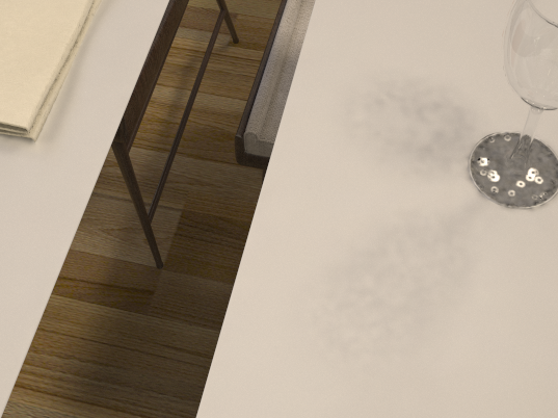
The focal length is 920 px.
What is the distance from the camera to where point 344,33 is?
36.7 inches

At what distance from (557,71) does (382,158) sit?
23cm

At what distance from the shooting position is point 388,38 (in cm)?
93

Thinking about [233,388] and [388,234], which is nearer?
[233,388]

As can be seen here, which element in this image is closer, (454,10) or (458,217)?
(458,217)

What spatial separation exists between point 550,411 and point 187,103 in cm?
106

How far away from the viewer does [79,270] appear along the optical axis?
5.42 feet

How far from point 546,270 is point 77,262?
3.44 ft

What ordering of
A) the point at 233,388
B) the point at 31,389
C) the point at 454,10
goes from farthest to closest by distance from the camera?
the point at 31,389, the point at 454,10, the point at 233,388

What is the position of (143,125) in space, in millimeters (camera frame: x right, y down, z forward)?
(-268, -166, 1812)

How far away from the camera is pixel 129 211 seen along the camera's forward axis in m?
1.71

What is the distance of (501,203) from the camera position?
2.71 ft

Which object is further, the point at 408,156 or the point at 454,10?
the point at 454,10

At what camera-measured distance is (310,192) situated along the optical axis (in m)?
0.84

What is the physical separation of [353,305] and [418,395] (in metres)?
0.09

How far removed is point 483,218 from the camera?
0.82 meters

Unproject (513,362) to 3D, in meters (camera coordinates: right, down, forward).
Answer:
(0.19, 0.12, 0.75)

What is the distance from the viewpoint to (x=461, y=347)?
0.76m

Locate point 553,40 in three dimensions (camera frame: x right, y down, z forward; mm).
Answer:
(191, -118, 643)

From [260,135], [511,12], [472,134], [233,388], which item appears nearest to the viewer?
[511,12]

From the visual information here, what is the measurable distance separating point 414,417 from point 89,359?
3.09 ft

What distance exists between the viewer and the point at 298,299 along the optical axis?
784mm

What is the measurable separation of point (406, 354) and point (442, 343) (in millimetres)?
30
